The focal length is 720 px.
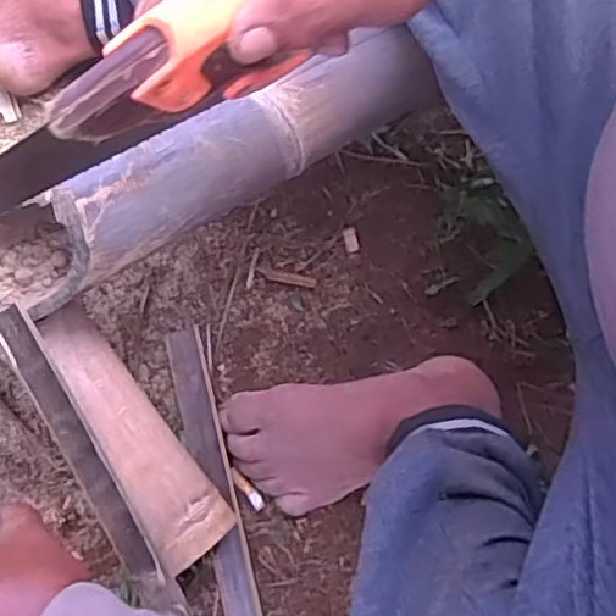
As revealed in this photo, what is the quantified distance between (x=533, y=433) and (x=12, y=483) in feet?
1.407

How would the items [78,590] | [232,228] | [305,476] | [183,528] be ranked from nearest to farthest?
[78,590] → [183,528] → [305,476] → [232,228]

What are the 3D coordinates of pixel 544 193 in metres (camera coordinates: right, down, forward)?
(0.141, -0.071, 0.457)

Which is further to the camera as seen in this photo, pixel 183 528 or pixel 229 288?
pixel 229 288

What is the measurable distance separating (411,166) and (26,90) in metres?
0.353

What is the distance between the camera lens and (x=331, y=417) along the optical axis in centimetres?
55.6

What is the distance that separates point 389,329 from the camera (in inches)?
25.01

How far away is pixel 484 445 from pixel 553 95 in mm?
221

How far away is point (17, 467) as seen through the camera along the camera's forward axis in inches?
23.00

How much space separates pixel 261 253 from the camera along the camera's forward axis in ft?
2.067

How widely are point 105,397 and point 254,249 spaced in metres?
0.186

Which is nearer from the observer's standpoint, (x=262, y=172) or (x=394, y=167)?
(x=262, y=172)

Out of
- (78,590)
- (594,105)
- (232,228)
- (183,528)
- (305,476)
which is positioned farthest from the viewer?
(232,228)

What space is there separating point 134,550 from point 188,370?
164 millimetres

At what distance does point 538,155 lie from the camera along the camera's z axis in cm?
45.8

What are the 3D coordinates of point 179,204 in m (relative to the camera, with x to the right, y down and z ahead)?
(-0.091, -0.073, 0.499)

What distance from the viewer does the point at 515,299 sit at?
653 millimetres

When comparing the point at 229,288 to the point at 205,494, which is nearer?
the point at 205,494

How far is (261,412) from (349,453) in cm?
7.3

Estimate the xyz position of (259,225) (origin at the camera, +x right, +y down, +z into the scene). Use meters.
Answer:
(-0.044, -0.074, 0.635)

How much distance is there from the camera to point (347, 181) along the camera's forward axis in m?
0.651

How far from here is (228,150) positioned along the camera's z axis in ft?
1.645

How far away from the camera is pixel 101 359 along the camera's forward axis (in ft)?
1.783
